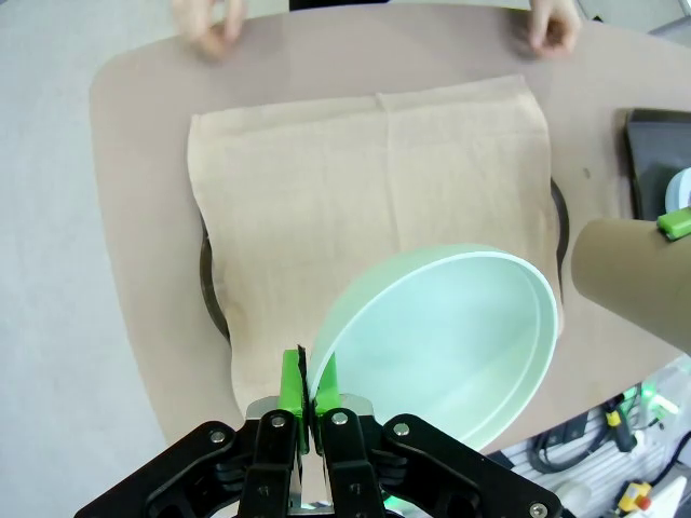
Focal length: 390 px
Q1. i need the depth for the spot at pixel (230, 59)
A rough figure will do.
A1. Approx. 39 centimeters

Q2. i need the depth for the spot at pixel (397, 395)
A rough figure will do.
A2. Approx. 18 centimeters

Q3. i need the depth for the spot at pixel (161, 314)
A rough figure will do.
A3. Approx. 41 centimeters

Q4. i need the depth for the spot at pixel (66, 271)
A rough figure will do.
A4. Approx. 118 centimeters

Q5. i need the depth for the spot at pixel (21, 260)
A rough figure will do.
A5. Approx. 114 centimeters

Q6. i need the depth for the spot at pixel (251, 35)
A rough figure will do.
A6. Approx. 39 centimeters

